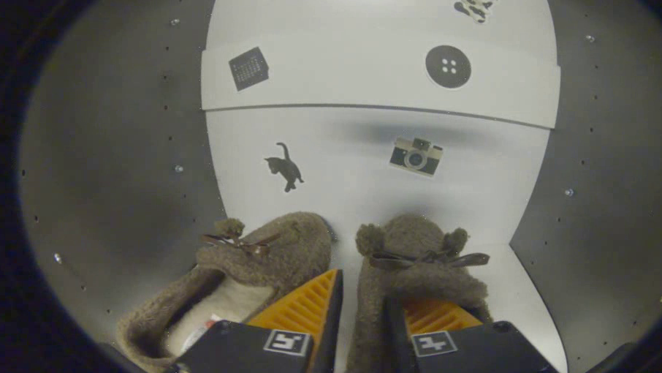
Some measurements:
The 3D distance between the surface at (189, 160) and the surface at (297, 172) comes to 0.120 meters.
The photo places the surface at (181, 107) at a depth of 0.195 meters.
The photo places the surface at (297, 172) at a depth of 0.232 meters.
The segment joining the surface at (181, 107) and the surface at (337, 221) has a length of 0.214 meters.
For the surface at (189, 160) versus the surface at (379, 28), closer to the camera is the surface at (379, 28).
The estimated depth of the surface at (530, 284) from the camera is 0.159 meters.
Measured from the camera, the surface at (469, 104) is 0.162 meters away.
